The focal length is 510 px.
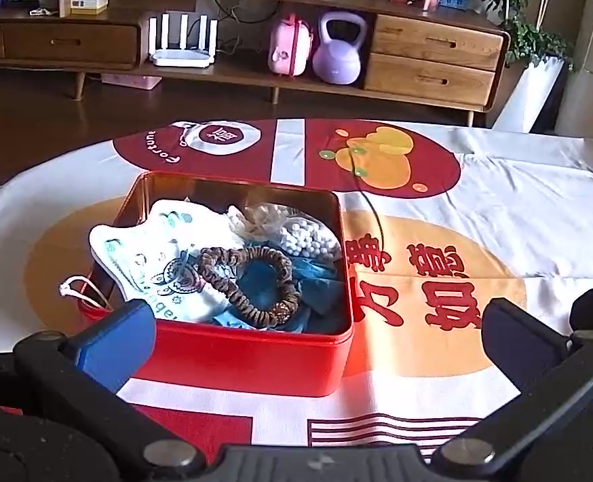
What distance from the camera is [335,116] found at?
1912 millimetres

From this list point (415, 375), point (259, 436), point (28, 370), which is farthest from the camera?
point (415, 375)

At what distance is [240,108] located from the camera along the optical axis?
76.04 inches

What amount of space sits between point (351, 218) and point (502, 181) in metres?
0.255

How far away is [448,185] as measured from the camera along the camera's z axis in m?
0.625

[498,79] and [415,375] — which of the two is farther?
[498,79]

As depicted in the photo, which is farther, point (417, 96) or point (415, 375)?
point (417, 96)

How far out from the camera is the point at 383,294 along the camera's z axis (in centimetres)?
44.1

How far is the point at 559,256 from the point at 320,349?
1.149 ft

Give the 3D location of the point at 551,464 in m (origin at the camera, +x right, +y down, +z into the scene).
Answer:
(0.033, 0.030, 0.056)

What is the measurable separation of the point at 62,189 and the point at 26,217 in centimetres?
6.2

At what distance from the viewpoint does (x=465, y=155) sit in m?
0.696

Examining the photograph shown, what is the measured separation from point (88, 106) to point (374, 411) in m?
1.812

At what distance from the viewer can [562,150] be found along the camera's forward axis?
0.769m

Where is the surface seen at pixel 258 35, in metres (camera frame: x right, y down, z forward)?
(-0.164, -0.837, 1.964)

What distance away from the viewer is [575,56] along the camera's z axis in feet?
5.939

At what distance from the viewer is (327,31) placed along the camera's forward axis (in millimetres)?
1773

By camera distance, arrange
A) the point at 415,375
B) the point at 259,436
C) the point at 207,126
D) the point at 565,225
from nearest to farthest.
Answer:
the point at 259,436
the point at 415,375
the point at 565,225
the point at 207,126

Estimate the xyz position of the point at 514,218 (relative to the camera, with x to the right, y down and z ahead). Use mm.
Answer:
(263, -22, 574)

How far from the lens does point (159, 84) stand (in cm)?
200.9

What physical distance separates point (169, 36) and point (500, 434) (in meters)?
2.018

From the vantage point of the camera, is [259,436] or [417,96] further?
[417,96]

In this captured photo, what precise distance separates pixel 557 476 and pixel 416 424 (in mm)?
302
